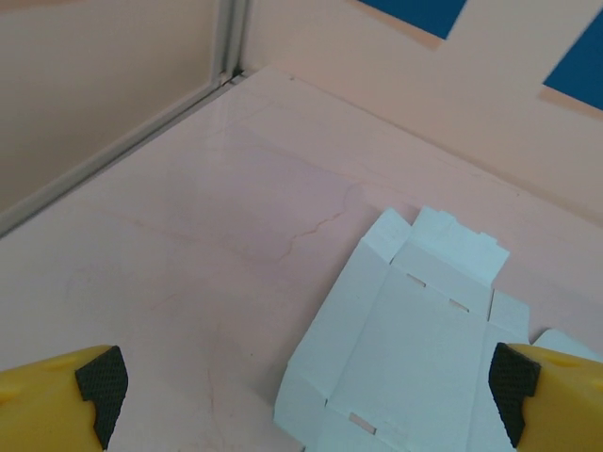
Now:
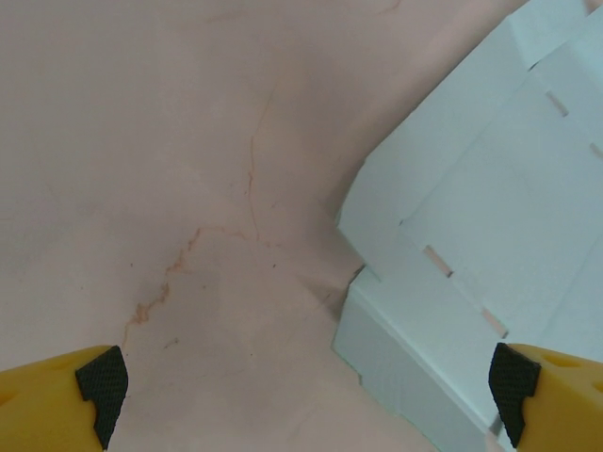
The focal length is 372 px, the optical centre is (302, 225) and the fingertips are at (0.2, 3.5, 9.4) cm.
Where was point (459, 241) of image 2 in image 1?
[374, 402]
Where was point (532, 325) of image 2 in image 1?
out of view
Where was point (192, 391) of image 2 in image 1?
out of view
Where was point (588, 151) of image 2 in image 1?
[449, 304]
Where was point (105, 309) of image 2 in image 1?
out of view
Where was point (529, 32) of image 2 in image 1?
[380, 242]
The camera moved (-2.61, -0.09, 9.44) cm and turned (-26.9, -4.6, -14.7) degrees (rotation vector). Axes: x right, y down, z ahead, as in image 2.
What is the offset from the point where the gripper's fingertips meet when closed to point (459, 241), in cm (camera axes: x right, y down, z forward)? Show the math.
Match in image 1: (374, 402)
Lens distortion: small
Corrected for the turn = (374, 402) rotated by (26.9, 4.6, 14.7) degrees = (374, 233)
Disparity in x = 374 - 459 = -85 px
Pixels from centre = 374 - 302 = 72 px
Depth = (focal length * move right - pixels from centre * move ahead) / disparity = (372 * (-2.61) - 72 * 9.44) / (-85) = (-970.92 - 679.68) / (-85) = -1650.6 / (-85) = 19.4 cm
Right of the camera = (x - centre x) * depth / focal length = (459 - 302) * 19.4 / 372 = 8.2 cm
Down from the camera = (y - centre y) * depth / focal length = (241 - 225) * 19.4 / 372 = 0.8 cm
From the fingertips = (right, down, depth) - fingertips = (8.2, 0.8, 19.4) - (0.2, 3.5, 9.4) = (8.0, -2.7, 10.0) cm
Between the fingers? no
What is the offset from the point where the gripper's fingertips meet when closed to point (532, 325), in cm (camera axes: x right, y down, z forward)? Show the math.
Match in image 1: out of view, so can't triangulate
Depth by eye: about 19.9 cm
Right of the camera: about 12.5 cm
Down from the camera: about 5.4 cm
From the fingertips = (right, down, depth) - fingertips = (12.5, 5.4, 19.9) - (0.2, 3.5, 9.4) = (12.3, 1.9, 10.5) cm
Between the fingers? no
